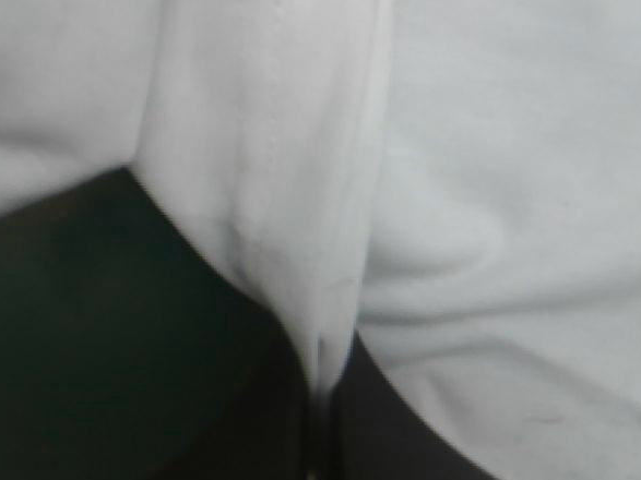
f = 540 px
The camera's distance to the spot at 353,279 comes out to 4.1 inches.
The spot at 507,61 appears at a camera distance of 3.7 inches.
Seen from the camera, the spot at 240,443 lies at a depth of 2.9 inches.
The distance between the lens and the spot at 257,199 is 3.9 inches.
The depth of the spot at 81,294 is 4.2 inches.
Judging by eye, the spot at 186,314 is 4.4 inches from the camera.
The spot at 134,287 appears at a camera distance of 4.2 inches.
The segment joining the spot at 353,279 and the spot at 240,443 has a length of 1.6 inches.
